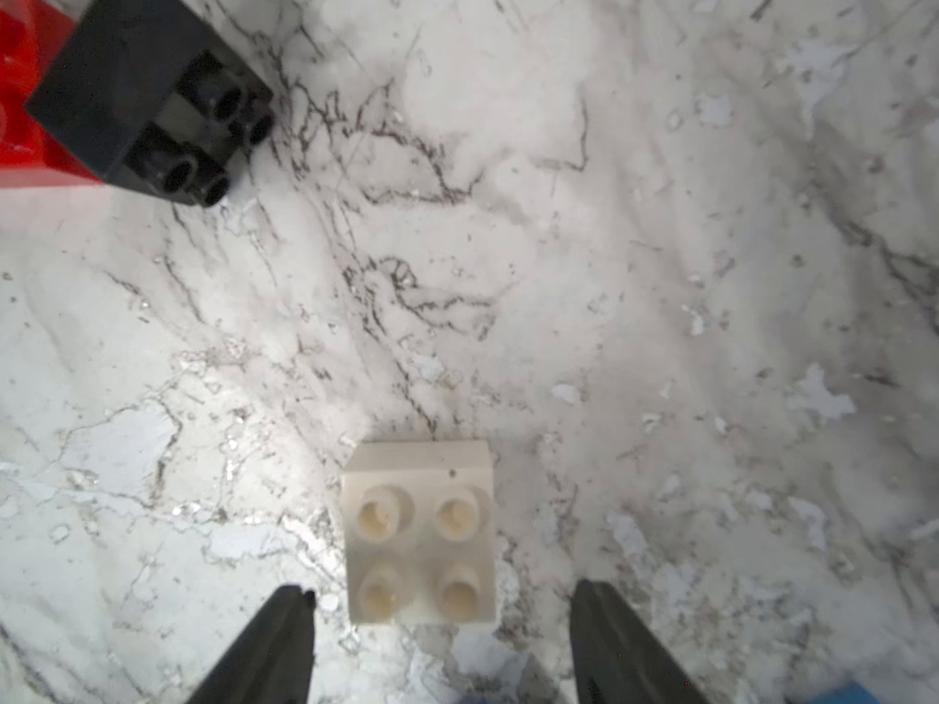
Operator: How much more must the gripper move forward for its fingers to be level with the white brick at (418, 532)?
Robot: Counting only the direction the gripper points, the white brick at (418, 532) is ahead of the jaw tips by 0.024 meters.
